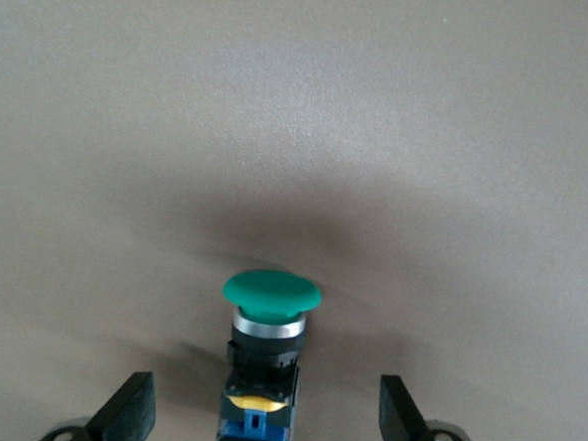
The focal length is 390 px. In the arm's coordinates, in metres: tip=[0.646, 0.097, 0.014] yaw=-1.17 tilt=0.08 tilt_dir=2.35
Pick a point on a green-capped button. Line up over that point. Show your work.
Green-capped button: pixel (271, 292)
Spot straight below the gripper: (270, 385)
Offset right in the picture ≈ 0.002 m
Offset up in the picture ≈ 0.043 m
Picture right, in the arm's axes = (cos(yaw), sin(yaw)) = (cos(-1.17), sin(-1.17)) = (0.390, -0.921)
Picture up, in the arm's axes = (-sin(yaw), cos(yaw)) = (0.921, 0.390)
Move = offset right × picture right + offset up × picture up = 0.002 × (0.390, -0.921) + 0.043 × (0.921, 0.390) = (0.040, 0.015) m
Goal = tip + move = (0.646, 0.097) + (0.040, 0.015) = (0.686, 0.112) m
Length of the move = √(0.040² + 0.015²) = 0.043 m
Lined up before the move (within 0.02 m)? 0.043 ≥ 0.02, so no
